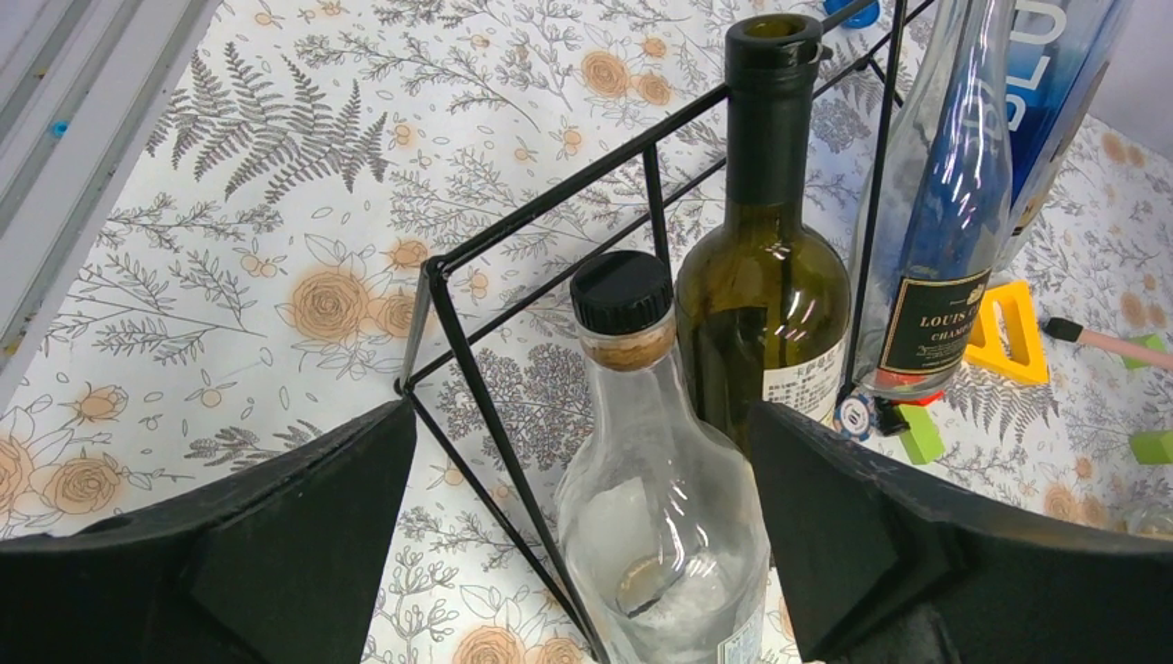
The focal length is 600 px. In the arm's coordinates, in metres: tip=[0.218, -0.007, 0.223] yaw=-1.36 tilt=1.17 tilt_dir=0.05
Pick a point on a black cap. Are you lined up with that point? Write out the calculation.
Black cap: pixel (621, 287)
Spot straight below the gripper: (455, 461)
Gap right in the image ≈ 0.013 m
Gap up in the image ≈ 0.036 m
Image right, in the arm's axes = (cos(yaw), sin(yaw)) = (cos(-1.36), sin(-1.36)) = (0.209, -0.978)
Image up, in the arm's axes = (-sin(yaw), cos(yaw)) = (0.978, 0.209)
Move = gap right * image right + gap up * image up = 0.013 * (0.209, -0.978) + 0.036 * (0.978, 0.209) = (0.038, -0.005) m
New position = tip + move = (0.218, -0.007) + (0.038, -0.005) = (0.256, -0.012) m
Length of the move = sqrt(0.038^2 + (-0.005)^2) = 0.038 m
Lined up (within 0.02 m)? 0.038 >= 0.02, so no
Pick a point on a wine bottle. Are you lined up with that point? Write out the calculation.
Wine bottle: pixel (942, 213)
Spot straight below the gripper: (455, 461)
Gap right in the image ≈ 0.240 m
Gap up in the image ≈ 0.135 m
Image right, in the arm's axes = (cos(yaw), sin(yaw)) = (cos(-1.36), sin(-1.36)) = (0.209, -0.978)
Image up, in the arm's axes = (-sin(yaw), cos(yaw)) = (0.978, 0.209)
Move = gap right * image right + gap up * image up = 0.240 * (0.209, -0.978) + 0.135 * (0.978, 0.209) = (0.182, -0.207) m
New position = tip + move = (0.218, -0.007) + (0.182, -0.207) = (0.400, -0.214) m
Length of the move = sqrt(0.182^2 + (-0.207)^2) = 0.276 m
Lined up (within 0.02 m)? 0.276 >= 0.02, so no
